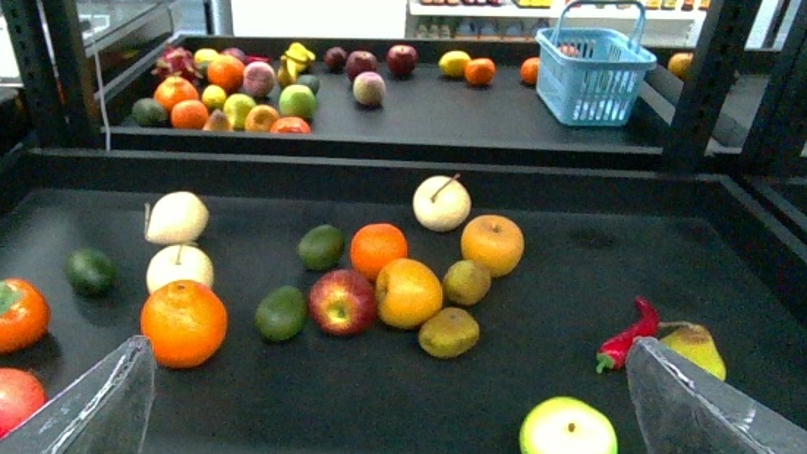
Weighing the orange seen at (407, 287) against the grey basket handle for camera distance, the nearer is the orange.
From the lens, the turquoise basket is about 1.3 m away.
